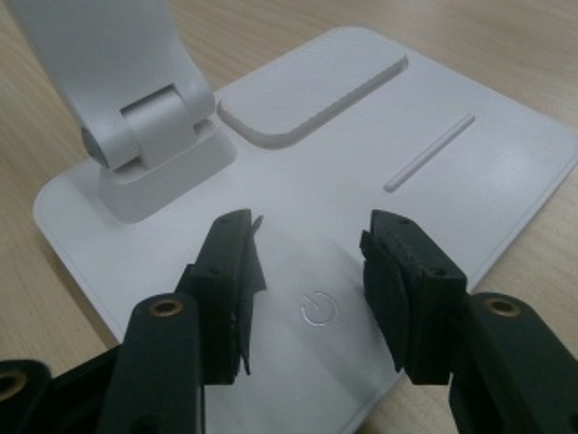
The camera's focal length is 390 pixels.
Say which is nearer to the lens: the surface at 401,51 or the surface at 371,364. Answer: surface at 371,364
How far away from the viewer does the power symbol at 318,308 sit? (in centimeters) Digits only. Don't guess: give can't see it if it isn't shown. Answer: 10.7
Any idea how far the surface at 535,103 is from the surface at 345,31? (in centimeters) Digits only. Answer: 9.5
